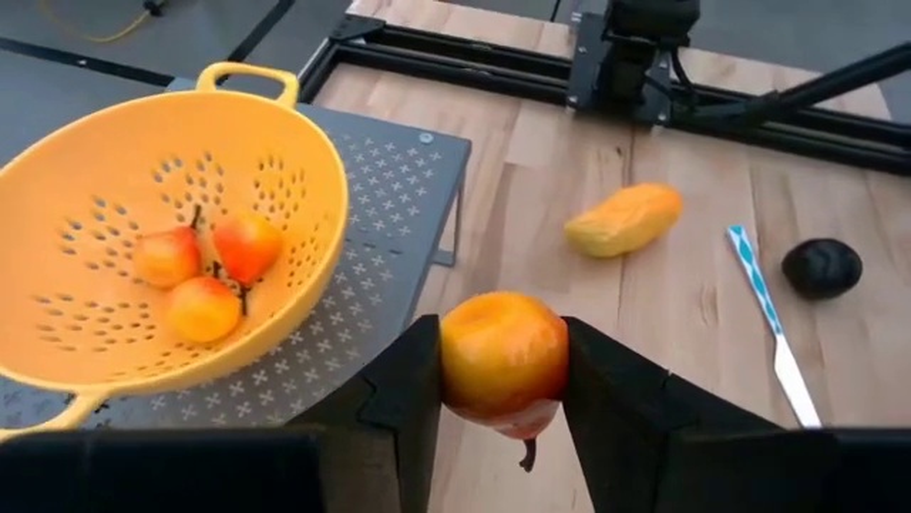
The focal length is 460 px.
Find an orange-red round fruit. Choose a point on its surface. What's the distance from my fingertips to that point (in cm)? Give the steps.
Where the fingertips would meet: pixel (502, 341), depth: about 11.0 cm
Orange-red round fruit: pixel (504, 348), depth: about 8.5 cm
Forward = object depth - fingertip depth = 8.5 - 11.0 = -2.5 cm
Right of the fingertips: about -0.2 cm
Down from the fingertips: about -0.3 cm
Straight-line distance = sqrt(forward^2 + right^2 + down^2) = sqrt((-2.5)^2 + (-0.2)^2 + (-0.3)^2) = 2.5 cm
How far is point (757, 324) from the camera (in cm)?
42.2
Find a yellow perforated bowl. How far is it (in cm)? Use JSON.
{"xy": [219, 150], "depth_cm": 24.5}
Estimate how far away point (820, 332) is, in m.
0.419
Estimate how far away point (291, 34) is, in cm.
204.6
